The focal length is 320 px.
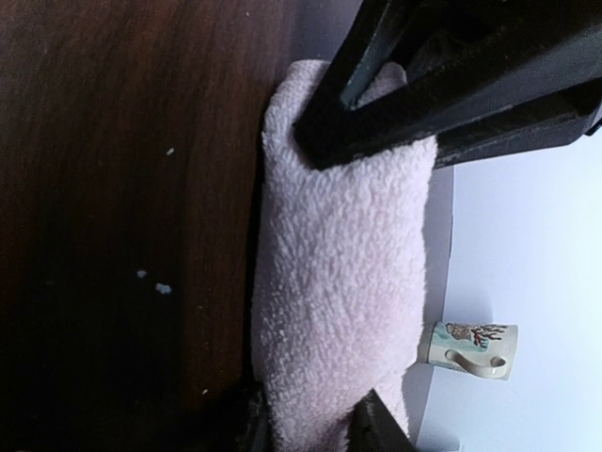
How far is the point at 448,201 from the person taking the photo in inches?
19.07

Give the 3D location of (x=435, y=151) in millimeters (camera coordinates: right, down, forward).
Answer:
(31, -18, 71)

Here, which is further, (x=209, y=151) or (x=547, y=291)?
(x=547, y=291)

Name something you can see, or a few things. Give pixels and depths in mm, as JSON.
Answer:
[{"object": "mug", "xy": [470, 348], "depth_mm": 411}]

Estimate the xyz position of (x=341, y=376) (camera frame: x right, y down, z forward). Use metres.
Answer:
(0.009, 0.038, 0.073)

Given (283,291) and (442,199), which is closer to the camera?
(283,291)

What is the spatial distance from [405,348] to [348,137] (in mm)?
56

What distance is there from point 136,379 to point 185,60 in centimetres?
7.8

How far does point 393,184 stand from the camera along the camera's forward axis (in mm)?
70

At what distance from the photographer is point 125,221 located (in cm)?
6.0

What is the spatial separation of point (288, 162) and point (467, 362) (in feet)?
1.454

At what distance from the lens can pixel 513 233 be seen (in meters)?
0.496

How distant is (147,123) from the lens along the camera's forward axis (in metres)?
0.063

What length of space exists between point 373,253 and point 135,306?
0.055 m

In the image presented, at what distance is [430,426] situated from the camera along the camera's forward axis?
55.3cm

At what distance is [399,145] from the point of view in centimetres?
6.8

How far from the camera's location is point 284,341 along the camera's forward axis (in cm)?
7.7

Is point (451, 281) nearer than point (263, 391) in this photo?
No
